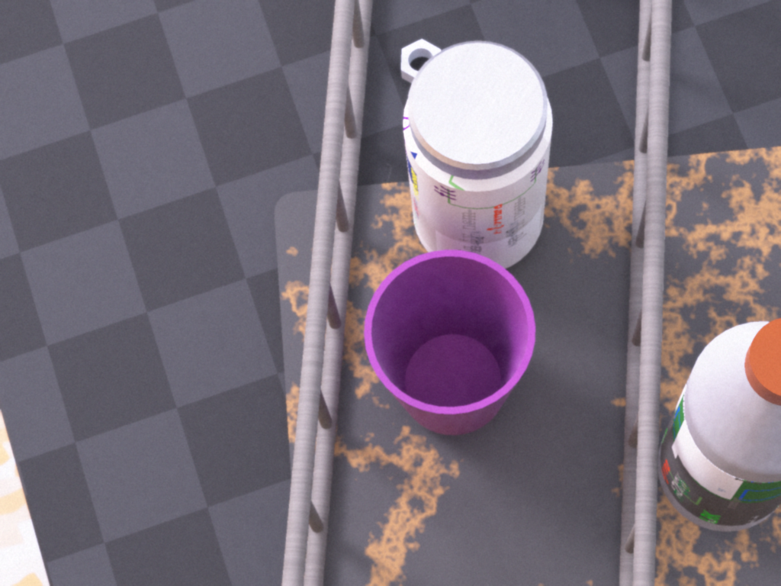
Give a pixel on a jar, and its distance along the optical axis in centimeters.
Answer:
[478, 151], 72.2 centimeters

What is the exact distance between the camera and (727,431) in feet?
2.215

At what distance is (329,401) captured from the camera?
2.707 feet

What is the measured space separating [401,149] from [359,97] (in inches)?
1.29

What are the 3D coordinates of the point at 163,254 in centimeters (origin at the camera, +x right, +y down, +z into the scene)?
(-11.1, -1.9, 86.4)

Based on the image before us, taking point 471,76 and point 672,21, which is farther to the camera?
point 672,21

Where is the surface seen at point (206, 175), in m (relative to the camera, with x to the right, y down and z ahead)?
(-0.091, -0.058, 0.875)

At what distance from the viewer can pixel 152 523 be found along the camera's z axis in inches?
32.47

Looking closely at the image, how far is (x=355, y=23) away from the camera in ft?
2.796

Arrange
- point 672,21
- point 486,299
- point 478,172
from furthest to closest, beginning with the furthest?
1. point 672,21
2. point 486,299
3. point 478,172

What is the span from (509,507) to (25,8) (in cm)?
35.6

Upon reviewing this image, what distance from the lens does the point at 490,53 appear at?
735mm

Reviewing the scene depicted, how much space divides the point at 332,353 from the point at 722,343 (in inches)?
8.38

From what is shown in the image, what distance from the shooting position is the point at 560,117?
875mm

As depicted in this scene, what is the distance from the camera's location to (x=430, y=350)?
83.6cm

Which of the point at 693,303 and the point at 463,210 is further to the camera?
the point at 693,303

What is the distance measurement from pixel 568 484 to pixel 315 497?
0.117 m

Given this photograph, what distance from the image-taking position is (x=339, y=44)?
790 millimetres
